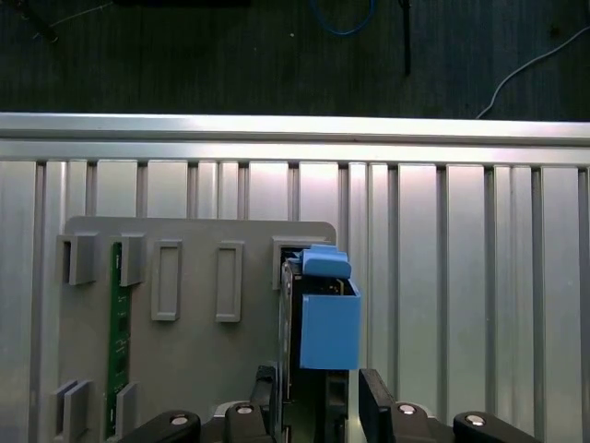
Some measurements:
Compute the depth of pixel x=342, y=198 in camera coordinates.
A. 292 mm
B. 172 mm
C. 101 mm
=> A
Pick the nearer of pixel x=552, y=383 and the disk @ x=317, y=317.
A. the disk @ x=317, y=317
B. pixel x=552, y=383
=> A
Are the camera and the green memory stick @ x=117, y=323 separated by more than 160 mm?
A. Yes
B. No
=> A
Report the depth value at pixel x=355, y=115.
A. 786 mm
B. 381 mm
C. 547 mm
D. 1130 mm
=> D
